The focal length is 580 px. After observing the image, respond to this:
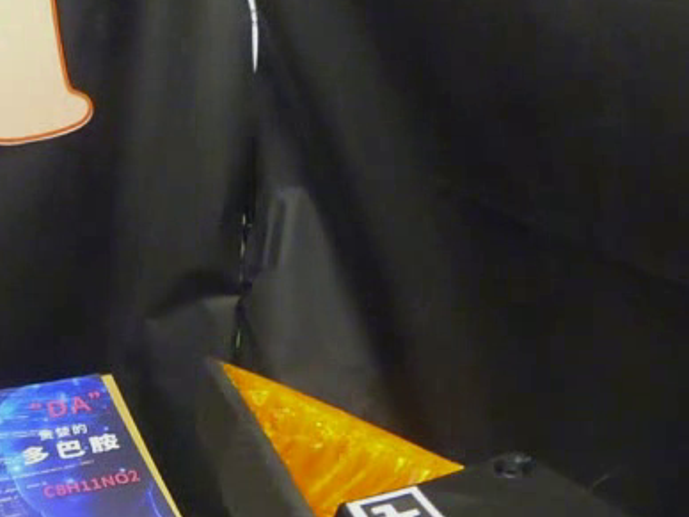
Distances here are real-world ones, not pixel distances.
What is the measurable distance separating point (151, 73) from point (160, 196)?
20.5 centimetres

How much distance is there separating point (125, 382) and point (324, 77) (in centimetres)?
65.7

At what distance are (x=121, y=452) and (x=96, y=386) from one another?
0.13 metres

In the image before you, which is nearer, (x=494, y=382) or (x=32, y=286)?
(x=494, y=382)

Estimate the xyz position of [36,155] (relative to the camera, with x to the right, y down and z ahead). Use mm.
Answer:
(-417, -156, 684)

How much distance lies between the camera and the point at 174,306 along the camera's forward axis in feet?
2.87

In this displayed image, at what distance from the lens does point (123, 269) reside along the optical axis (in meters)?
0.84

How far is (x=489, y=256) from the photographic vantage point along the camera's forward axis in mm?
567

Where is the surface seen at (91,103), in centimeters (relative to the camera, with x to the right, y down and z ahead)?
(-34.7, -24.4, 70.9)

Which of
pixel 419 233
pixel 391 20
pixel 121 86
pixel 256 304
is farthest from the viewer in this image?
pixel 256 304

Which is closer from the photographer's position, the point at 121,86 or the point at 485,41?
the point at 485,41

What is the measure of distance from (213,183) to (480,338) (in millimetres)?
452

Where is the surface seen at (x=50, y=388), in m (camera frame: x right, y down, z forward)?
(-0.313, 0.182, 0.582)

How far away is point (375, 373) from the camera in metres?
0.76

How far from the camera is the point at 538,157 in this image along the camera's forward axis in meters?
0.48

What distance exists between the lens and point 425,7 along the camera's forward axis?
49.8 cm

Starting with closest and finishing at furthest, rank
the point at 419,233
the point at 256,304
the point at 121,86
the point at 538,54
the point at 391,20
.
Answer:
the point at 538,54 < the point at 391,20 < the point at 419,233 < the point at 121,86 < the point at 256,304

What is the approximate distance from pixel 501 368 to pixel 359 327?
0.24m

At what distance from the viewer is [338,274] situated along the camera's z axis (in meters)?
0.78

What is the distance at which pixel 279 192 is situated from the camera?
31.55 inches

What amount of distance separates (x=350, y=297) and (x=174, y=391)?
370 millimetres

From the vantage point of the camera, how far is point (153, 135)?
2.521 ft

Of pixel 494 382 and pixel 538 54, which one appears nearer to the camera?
pixel 538 54
